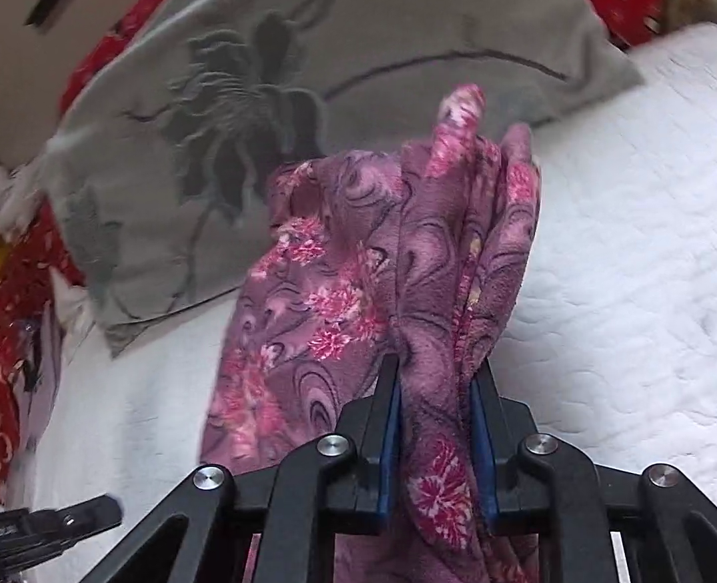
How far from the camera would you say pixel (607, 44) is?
The camera is 23.5 cm from pixel (607, 44).
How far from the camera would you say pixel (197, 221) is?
The camera is 35.9 cm from pixel (197, 221).
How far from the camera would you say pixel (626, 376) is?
The camera is 16.3 cm from pixel (626, 376).
